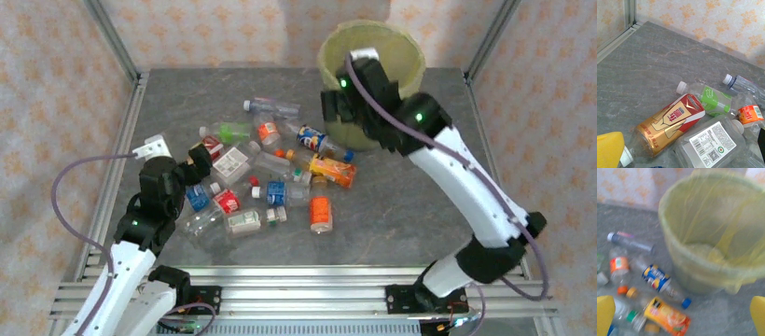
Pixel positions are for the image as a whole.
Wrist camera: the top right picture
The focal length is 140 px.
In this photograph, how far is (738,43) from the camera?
0.538m

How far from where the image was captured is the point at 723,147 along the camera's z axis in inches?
10.47

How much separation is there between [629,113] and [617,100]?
0.043 m

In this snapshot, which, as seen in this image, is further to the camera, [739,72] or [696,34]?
[696,34]

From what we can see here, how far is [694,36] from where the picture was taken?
57.5 centimetres

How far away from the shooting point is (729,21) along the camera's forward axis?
49.4 centimetres

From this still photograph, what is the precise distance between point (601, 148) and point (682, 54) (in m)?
0.452

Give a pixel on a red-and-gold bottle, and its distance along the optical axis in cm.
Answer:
[669,122], 25.9 cm

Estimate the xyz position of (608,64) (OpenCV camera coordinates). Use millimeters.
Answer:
(-200, -55, 391)

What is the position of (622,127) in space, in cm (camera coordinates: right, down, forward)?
(-12.3, 9.2, 29.5)

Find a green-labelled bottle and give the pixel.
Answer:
(713, 101)

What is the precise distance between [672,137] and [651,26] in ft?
1.528

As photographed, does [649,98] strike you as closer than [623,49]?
Yes

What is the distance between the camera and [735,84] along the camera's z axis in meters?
0.412

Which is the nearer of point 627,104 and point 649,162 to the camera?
point 649,162

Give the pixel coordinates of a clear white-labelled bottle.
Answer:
(713,141)

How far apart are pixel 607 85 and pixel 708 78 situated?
295mm

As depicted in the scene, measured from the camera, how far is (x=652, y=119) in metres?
0.256

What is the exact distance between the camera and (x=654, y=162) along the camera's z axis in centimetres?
26.8

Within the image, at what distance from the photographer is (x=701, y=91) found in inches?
13.18
